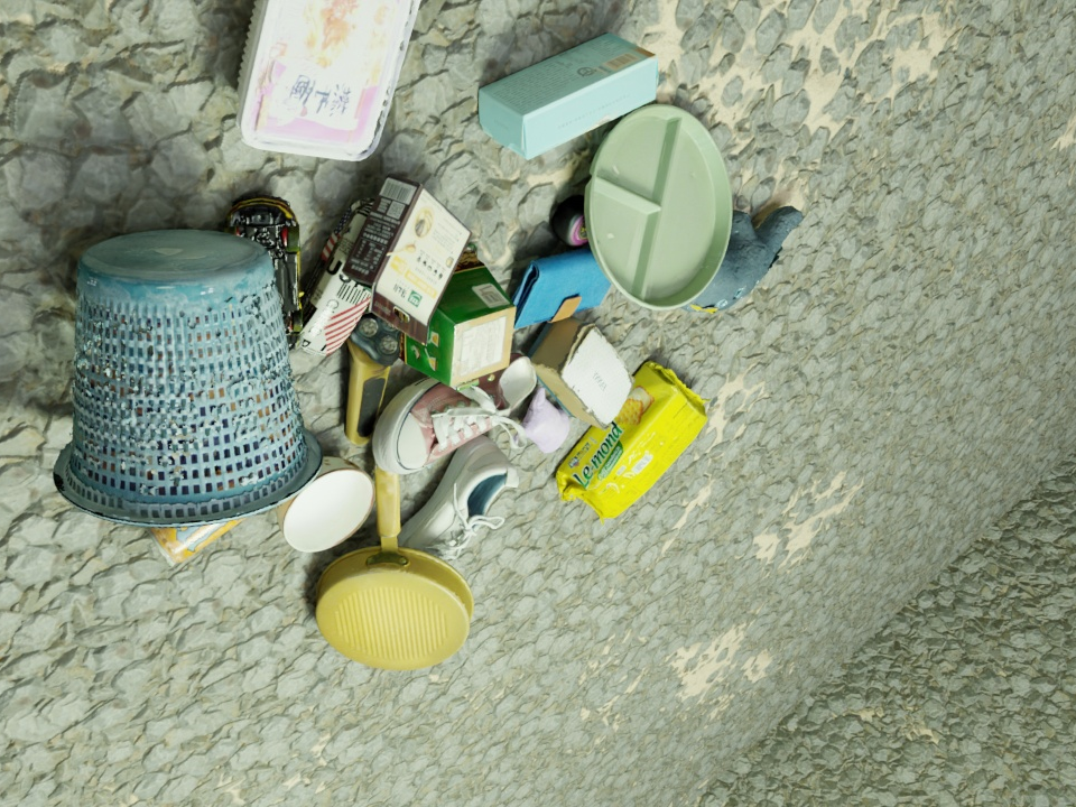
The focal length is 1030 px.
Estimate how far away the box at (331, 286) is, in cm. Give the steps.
Edges: (373, 198), (320, 356)
Actual size across the view ≈ 16.2 cm
Apparent size = √((373 - 320)² + (356 - 198)²) = 167 px
Distance from the camera = focal length × actual size / apparent size = 1030 × 16.2 / 167 = 99.9 cm
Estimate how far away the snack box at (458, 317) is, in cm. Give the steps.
Edges: (488, 268), (419, 371)
Actual size across the view ≈ 13.0 cm
Apparent size = √((488 - 419)² + (371 - 268)²) = 124 px
Distance from the camera = focal length × actual size / apparent size = 1030 × 13.0 / 124 = 108.0 cm
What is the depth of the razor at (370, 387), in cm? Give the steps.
Edges: (385, 322), (346, 437)
Actual size across the view ≈ 12.9 cm
Apparent size = √((385 - 346)² + (437 - 322)²) = 121 px
Distance from the camera = focal length × actual size / apparent size = 1030 × 12.9 / 121 = 109.8 cm
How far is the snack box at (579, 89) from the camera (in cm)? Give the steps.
Edges: (485, 132), (656, 57)
Actual size across the view ≈ 18.6 cm
Apparent size = √((656 - 485)² + (132 - 57)²) = 187 px
Distance from the camera = focal length × actual size / apparent size = 1030 × 18.6 / 187 = 102.4 cm
